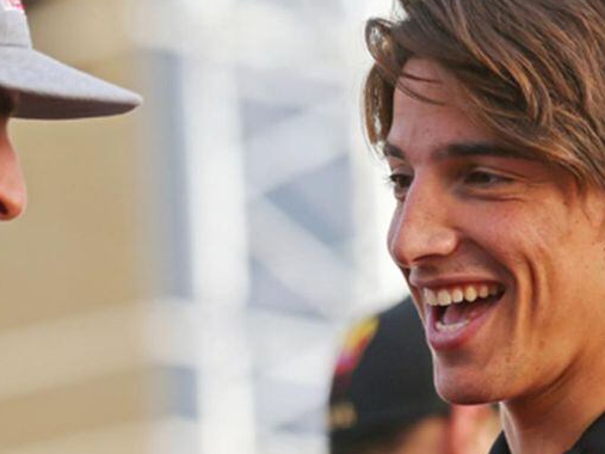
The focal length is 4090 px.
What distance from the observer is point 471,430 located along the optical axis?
326 inches

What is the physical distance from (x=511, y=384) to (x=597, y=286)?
0.54 ft

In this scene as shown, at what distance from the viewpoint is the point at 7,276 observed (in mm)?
18742

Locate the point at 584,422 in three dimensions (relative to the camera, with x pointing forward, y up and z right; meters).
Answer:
(5.16, -0.25, 0.35)

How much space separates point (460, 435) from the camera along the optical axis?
830 cm

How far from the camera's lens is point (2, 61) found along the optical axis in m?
4.50

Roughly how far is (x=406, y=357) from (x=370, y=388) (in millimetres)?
102

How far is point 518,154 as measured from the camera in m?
5.13

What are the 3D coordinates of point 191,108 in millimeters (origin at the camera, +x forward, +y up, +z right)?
(16114, 467, -437)

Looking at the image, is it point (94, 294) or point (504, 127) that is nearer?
point (504, 127)

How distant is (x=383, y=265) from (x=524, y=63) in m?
11.2

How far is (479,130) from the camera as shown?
203 inches

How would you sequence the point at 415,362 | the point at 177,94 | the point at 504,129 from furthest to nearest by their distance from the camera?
1. the point at 177,94
2. the point at 415,362
3. the point at 504,129

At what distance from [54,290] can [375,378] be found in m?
10.2

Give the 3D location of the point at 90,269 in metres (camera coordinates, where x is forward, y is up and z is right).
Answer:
(18.07, -0.19, -0.94)

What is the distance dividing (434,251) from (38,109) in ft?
2.03

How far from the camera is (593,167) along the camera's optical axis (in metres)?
5.07

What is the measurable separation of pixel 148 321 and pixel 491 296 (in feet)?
37.8

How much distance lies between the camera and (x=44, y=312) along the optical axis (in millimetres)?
18453

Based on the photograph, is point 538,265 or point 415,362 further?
point 415,362

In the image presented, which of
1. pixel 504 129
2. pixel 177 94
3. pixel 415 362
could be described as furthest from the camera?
pixel 177 94

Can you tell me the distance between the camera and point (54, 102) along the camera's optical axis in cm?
475
